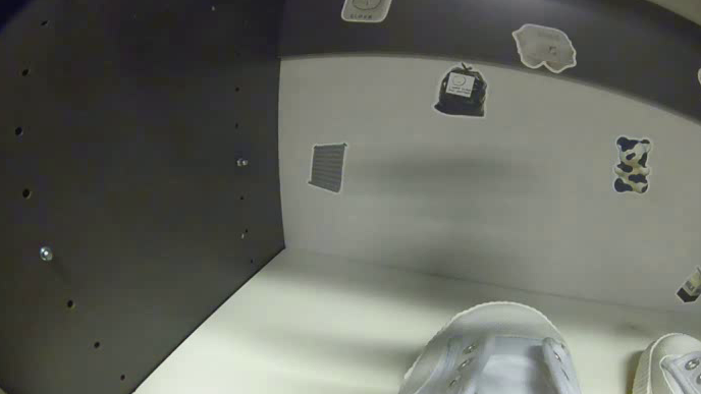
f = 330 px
(1) Compute the depth of the spot at pixel <228, 216> in camera coordinates. No need to be exact. Write numbers in words.
Solution: twenty-four centimetres
(2) what depth is the spot at pixel <125, 317> at
No need to be exact. Write numbers in words.
Solution: fourteen centimetres
(3) Between the spot at pixel <380, 19> and the spot at pixel <189, 185>, which is at greater depth?
Solution: the spot at pixel <380, 19>
(4) Distance, the spot at pixel <189, 185> to the spot at pixel <228, 216>? No need to be exact. Write numbers in words.
Solution: five centimetres
